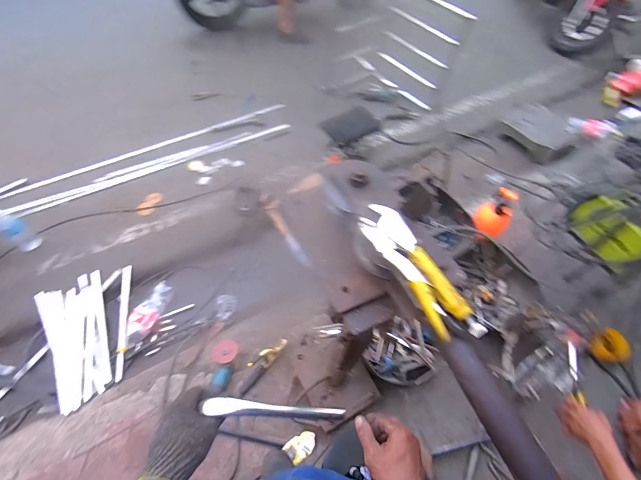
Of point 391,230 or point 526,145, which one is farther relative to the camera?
point 526,145

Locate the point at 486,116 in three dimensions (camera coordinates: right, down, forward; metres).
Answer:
(1.106, -0.826, 2.242)

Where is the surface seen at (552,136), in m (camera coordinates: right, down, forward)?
(1.556, -0.692, 2.248)

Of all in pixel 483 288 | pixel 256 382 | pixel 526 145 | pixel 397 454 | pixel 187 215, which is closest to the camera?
pixel 397 454

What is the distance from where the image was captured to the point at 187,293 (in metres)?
1.658

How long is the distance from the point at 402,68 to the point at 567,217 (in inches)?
61.24

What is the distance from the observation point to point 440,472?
1174 millimetres

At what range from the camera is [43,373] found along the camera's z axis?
1.384 meters

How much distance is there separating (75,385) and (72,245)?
2.346 ft

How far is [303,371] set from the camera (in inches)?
49.82

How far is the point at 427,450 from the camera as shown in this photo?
3.895 ft

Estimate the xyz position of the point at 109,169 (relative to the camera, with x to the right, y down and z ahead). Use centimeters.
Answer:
(-119.4, -39.9, 190.0)

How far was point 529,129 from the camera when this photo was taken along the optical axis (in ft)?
7.575

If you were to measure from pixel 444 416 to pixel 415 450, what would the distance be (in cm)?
88.8

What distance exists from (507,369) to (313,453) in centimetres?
73.7

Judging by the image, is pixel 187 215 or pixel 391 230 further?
pixel 187 215

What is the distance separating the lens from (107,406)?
49.86 inches

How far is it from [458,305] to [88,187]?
6.649 feet

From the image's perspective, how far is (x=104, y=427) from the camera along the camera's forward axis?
121.3 centimetres

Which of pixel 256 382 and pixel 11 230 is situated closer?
pixel 256 382

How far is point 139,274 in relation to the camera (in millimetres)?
1615

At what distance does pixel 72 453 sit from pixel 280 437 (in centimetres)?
71.3

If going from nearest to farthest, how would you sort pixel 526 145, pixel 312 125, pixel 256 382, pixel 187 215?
pixel 256 382
pixel 187 215
pixel 526 145
pixel 312 125
